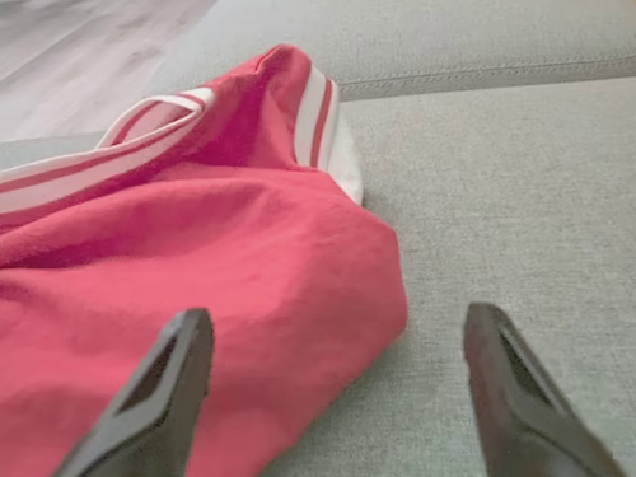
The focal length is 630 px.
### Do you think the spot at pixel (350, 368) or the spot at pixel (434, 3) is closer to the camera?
spot at pixel (350, 368)

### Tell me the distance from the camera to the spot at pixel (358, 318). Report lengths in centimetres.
19.2

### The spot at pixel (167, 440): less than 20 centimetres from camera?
Yep

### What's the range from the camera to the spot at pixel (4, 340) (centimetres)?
19.0

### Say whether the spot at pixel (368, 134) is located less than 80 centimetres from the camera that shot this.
Yep

